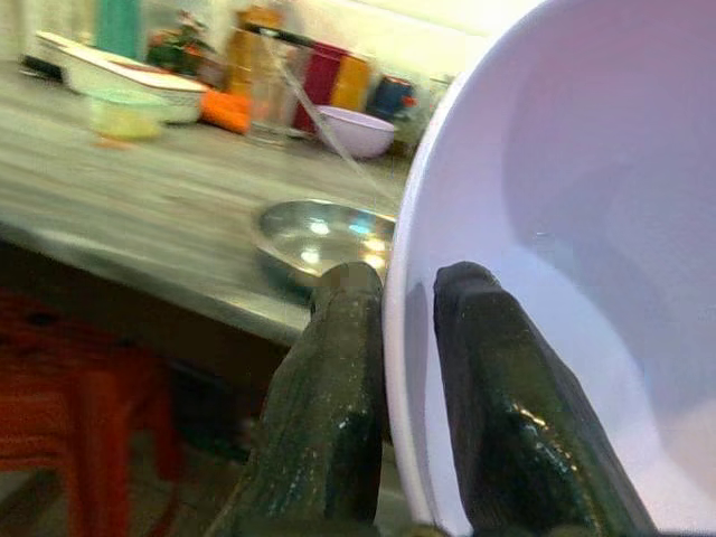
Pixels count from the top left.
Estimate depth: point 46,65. 0.721 metres
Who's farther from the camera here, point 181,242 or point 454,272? Point 181,242
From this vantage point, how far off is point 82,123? 0.535 metres
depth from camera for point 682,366 0.128 metres
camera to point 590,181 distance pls 0.120 metres
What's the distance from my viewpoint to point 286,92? 0.646 metres
